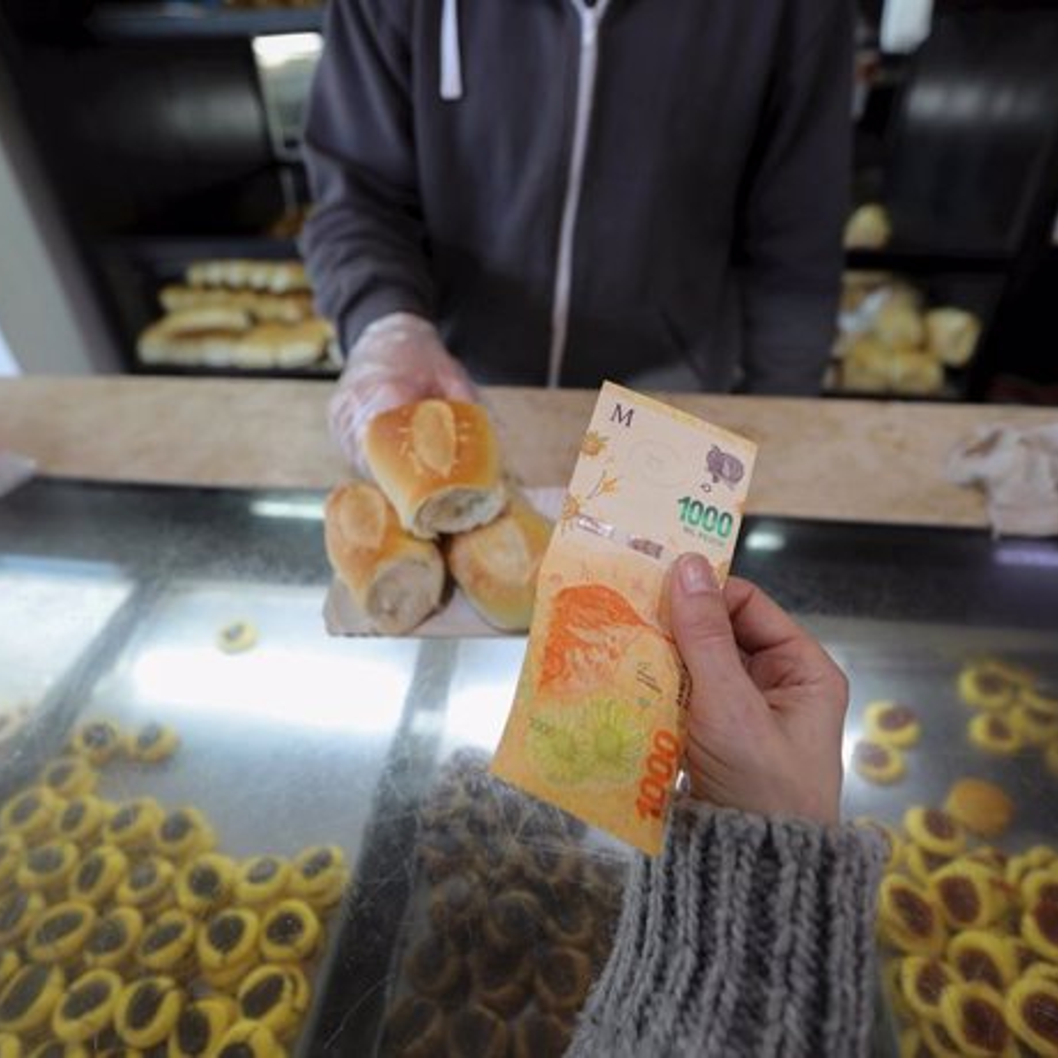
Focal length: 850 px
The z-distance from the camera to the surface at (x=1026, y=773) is 16.2 inches.
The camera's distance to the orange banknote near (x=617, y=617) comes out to 12.4 inches.
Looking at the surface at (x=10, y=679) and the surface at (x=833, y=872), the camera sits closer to the surface at (x=833, y=872).
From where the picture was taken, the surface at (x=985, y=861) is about 15.3 inches away.
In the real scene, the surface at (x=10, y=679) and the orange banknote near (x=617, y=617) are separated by 13.6 inches, point to point.
